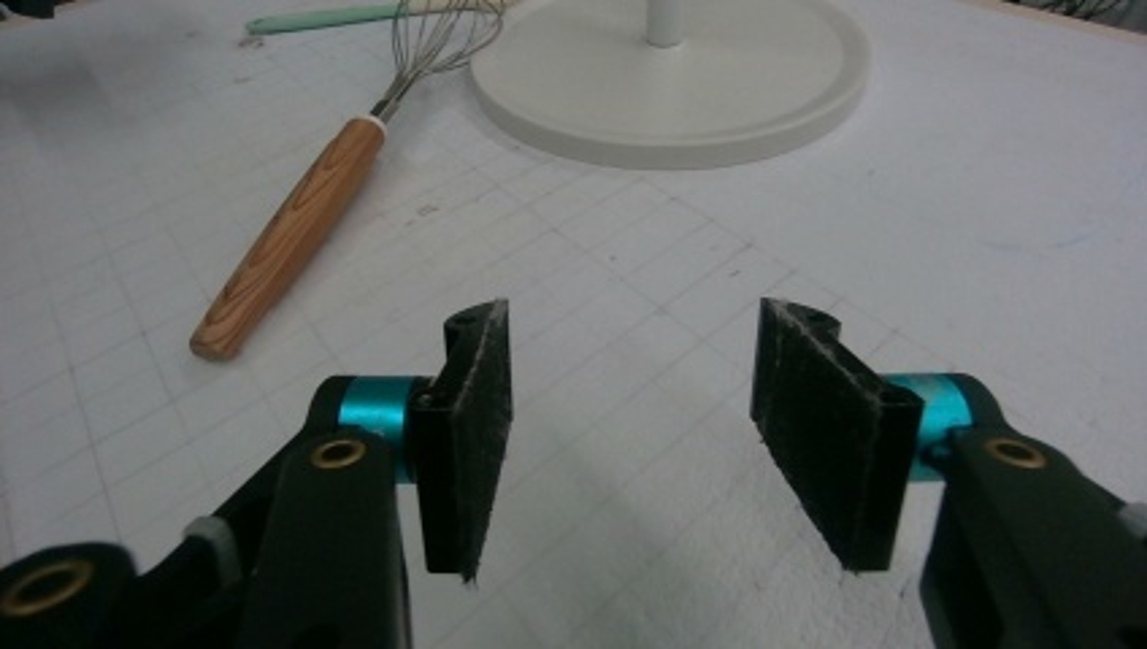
How much is the width of the wooden handle? Round it.
2 centimetres

